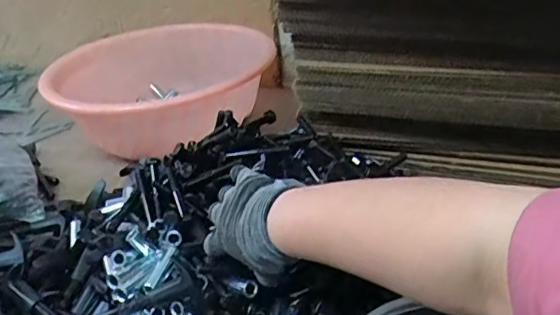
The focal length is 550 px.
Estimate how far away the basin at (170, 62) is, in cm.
92.2
